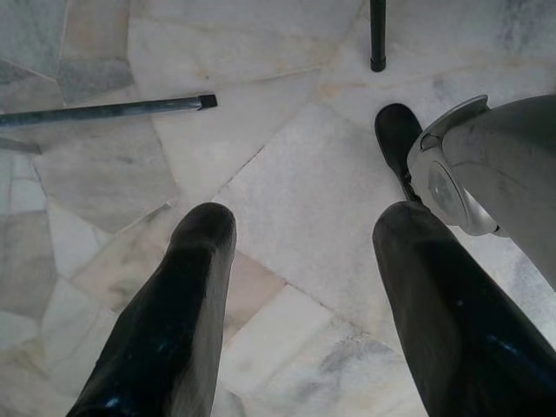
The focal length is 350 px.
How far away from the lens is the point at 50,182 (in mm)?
711

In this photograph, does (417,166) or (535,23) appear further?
(535,23)

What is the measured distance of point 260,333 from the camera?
68.5 centimetres

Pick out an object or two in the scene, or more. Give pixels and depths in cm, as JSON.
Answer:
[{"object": "metal rod", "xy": [105, 112], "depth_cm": 49.2}]

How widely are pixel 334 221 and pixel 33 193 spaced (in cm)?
63.4

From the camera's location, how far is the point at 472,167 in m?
0.20

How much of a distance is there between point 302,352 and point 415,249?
0.66 metres

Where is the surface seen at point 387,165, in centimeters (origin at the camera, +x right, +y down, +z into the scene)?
(17.9, -7.1, 56.8)

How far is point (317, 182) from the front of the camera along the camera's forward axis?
608 mm

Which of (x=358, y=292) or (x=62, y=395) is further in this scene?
(x=62, y=395)

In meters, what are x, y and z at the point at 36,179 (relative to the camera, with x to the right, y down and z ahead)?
(-0.510, -0.062, 0.717)

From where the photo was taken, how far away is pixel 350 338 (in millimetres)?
650

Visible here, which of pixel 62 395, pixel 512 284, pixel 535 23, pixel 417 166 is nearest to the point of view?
pixel 417 166

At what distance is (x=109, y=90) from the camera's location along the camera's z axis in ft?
2.10

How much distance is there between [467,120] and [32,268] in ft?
2.95

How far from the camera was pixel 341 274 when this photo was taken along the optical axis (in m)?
0.63

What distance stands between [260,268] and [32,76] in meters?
0.58

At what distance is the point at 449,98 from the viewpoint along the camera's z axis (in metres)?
0.54
